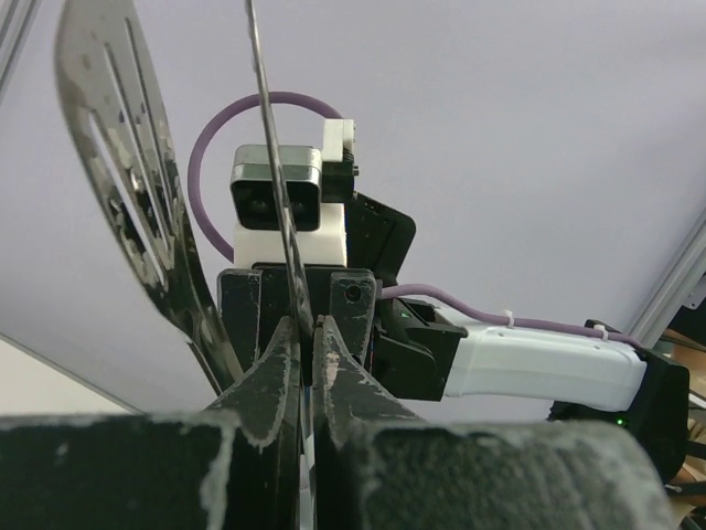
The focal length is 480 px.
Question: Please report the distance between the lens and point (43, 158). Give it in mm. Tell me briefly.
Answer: About 698 millimetres.

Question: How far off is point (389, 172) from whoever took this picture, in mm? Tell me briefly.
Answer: 686 millimetres from the camera.

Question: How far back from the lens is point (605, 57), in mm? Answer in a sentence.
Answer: It's about 662 millimetres away.

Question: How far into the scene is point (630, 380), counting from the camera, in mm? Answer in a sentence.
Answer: Point (630, 380) sits about 404 millimetres away.

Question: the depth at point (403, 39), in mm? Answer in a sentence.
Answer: I'd say 661 millimetres.

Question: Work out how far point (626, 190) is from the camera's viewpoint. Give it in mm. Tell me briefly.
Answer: Estimated at 687 millimetres.

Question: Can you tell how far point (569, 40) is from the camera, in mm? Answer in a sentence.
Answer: It's about 659 millimetres away.

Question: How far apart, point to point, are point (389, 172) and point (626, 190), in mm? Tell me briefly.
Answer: About 326 millimetres, straight-line.

